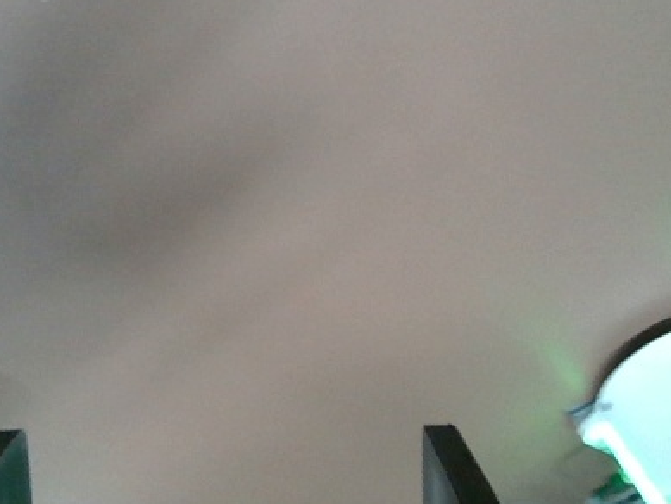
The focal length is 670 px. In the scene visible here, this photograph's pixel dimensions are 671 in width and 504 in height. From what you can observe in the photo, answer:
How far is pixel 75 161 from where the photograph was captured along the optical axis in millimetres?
336

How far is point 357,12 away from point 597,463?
522 millimetres

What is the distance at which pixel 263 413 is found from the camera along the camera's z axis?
51.0 centimetres

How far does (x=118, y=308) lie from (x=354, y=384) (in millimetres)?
189

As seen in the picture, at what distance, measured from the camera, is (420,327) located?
0.48 m

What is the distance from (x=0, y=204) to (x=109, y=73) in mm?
99

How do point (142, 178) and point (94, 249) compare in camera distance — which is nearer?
point (142, 178)

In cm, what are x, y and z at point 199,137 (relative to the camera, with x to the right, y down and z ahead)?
(-7.2, -6.0, 34.3)

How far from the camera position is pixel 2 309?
1.284 feet

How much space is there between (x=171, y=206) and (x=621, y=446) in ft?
1.35

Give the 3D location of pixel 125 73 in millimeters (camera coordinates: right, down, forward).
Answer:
(-102, -87, 310)

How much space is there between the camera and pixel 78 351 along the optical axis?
1.404 ft

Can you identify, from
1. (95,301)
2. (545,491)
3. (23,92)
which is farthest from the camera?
(545,491)

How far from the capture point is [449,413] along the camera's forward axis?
560 mm

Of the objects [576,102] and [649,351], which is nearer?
[576,102]

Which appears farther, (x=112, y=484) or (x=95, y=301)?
(x=112, y=484)

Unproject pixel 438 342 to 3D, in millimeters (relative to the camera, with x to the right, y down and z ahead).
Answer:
(73, 64, 497)

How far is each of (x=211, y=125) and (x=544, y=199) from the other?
0.21m

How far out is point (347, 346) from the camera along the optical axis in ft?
1.57

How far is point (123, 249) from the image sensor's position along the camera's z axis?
15.01 inches

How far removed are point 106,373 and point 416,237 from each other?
0.23 m

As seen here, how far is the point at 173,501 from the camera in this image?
0.56 metres

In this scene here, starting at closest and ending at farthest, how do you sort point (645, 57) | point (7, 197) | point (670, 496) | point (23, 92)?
point (23, 92) → point (7, 197) → point (645, 57) → point (670, 496)
